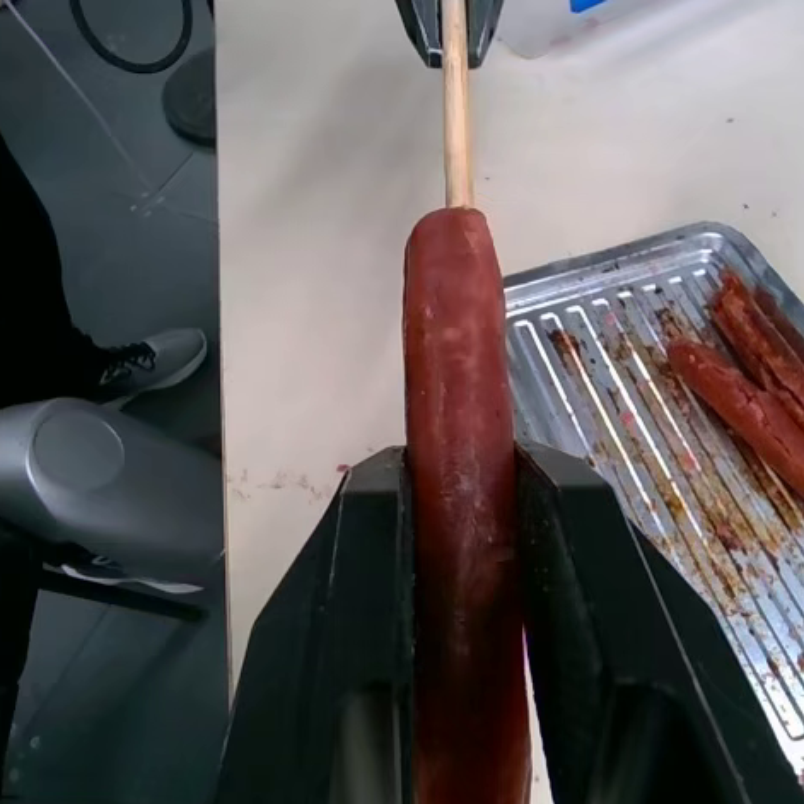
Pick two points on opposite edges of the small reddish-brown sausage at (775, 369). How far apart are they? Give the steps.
Physical size ≈ 1.7 cm
Endpoints: (759, 382), (794, 356)
Size in pixels = √((794 − 759)² + (382 − 356)²) = 44 px
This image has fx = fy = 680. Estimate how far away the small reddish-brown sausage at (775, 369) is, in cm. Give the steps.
Distance = focal length × physical size / size in pixels = 680 × 1.7 / 44 = 26.3 cm
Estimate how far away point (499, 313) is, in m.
0.100
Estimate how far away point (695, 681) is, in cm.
5.7
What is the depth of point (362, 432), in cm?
28.2
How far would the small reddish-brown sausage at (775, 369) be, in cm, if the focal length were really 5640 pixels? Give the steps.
Distance = focal length × physical size / size in pixels = 5640 × 1.7 / 44 = 217.9 cm
